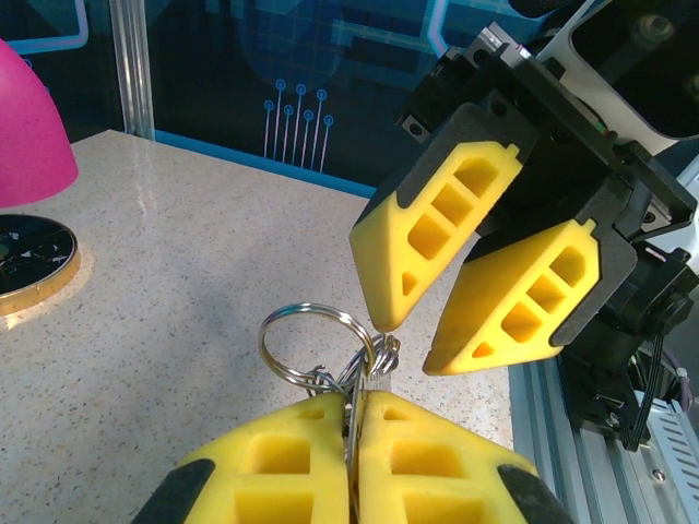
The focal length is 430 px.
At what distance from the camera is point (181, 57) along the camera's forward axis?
29.02 inches

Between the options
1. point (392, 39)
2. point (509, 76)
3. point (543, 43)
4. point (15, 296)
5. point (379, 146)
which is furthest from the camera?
point (379, 146)

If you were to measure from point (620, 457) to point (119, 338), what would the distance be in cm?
45.4

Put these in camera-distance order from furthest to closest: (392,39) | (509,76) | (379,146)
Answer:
(379,146) → (392,39) → (509,76)

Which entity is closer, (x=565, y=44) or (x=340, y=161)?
(x=565, y=44)

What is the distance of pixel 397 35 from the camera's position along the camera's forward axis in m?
0.632

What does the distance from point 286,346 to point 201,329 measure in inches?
3.30

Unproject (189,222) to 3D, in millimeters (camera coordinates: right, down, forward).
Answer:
(-210, -52, 558)

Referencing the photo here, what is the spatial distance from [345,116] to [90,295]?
1.564 feet

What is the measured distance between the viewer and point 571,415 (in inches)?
15.31

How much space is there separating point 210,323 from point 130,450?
0.453ft

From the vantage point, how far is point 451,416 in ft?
1.219

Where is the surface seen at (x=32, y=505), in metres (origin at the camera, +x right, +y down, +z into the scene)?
(-0.198, 0.153, 0.264)

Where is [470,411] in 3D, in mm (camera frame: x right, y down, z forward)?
(108, 134, 379)

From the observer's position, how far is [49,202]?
54.0cm

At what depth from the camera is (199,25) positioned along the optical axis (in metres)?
0.702

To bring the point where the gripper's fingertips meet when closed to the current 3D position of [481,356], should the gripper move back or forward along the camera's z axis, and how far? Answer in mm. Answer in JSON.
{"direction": "forward", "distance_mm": 33}

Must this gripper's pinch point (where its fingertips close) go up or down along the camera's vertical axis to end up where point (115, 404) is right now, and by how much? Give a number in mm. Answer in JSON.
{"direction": "down", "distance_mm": 77}

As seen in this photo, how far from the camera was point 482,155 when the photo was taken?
124 mm

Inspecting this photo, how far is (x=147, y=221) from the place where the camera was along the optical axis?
0.544 metres

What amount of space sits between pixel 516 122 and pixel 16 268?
464mm

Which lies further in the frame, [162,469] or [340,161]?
[340,161]

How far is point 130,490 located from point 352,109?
606 mm

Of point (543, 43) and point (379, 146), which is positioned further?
point (379, 146)

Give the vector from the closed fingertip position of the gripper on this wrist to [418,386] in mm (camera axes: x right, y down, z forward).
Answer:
(63, 82, 300)

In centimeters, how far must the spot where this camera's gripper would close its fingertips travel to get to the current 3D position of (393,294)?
3.8

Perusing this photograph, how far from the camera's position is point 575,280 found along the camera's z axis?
0.427ft
